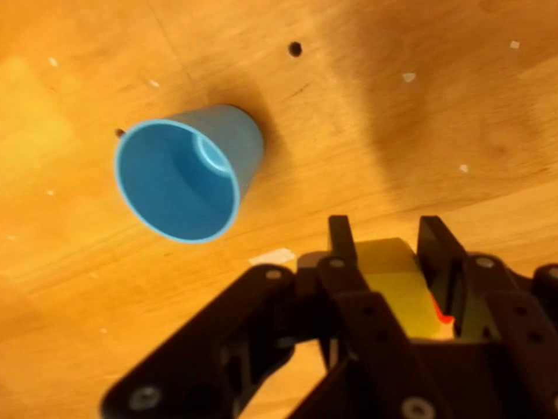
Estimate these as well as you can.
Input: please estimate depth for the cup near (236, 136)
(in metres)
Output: 0.259
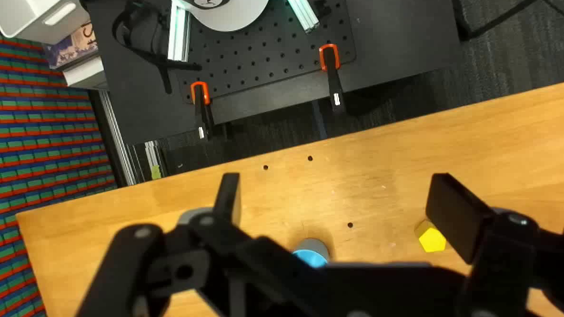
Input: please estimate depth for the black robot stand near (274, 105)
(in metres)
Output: 0.610
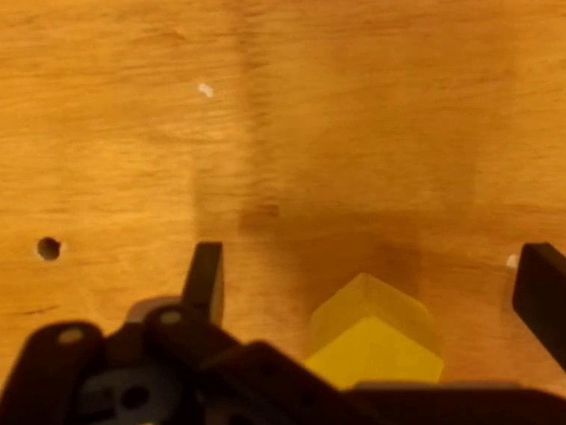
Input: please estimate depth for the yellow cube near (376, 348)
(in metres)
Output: 0.144
